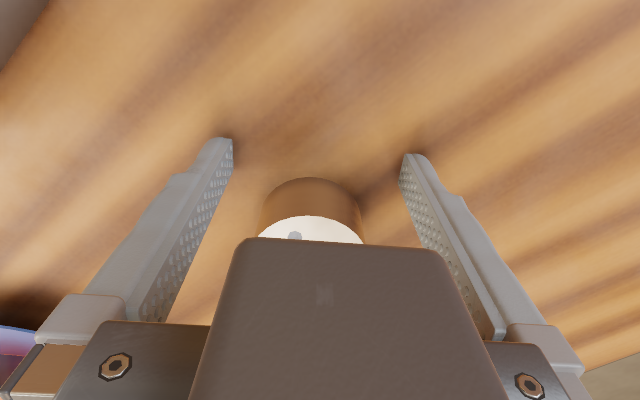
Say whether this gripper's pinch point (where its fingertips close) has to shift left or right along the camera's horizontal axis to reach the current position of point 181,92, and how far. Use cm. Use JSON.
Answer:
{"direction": "left", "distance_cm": 5.9}

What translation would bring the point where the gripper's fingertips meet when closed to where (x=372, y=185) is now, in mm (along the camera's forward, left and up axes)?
(8, -27, -11)

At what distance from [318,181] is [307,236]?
3.2 centimetres

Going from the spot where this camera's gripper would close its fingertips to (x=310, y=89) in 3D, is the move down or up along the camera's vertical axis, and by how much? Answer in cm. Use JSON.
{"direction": "up", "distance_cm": 2.9}

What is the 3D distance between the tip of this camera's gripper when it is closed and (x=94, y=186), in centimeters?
11.4

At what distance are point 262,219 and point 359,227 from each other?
0.04 metres

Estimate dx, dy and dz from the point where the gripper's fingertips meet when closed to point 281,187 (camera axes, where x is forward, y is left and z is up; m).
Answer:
(0.004, 0.018, -0.012)

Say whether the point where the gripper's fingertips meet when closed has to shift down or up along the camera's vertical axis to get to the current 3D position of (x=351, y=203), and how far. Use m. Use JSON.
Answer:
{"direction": "down", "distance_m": 0.020}

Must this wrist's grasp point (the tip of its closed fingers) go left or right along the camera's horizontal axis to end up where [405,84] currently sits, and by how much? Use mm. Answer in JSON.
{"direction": "right", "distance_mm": 38}

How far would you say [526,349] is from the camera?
64 millimetres

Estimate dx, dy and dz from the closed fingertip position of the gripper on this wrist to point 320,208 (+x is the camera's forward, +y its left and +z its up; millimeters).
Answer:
(-18, -1, -22)

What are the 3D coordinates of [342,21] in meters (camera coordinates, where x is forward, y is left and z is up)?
(0.136, -0.009, 0.070)

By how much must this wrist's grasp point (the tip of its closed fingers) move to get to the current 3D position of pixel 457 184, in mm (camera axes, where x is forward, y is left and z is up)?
(8, -70, -11)

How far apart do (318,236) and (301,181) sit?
0.03 m

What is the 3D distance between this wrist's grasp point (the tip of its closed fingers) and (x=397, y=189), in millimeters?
43

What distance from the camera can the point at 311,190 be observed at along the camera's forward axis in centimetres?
16.2

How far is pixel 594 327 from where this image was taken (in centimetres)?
23.4

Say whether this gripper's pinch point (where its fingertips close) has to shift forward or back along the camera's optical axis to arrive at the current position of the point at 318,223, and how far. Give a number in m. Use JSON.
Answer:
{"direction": "back", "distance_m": 0.022}

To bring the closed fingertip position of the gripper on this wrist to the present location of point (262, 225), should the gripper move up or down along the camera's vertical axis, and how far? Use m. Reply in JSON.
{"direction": "down", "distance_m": 0.030}

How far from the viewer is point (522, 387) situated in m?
0.06
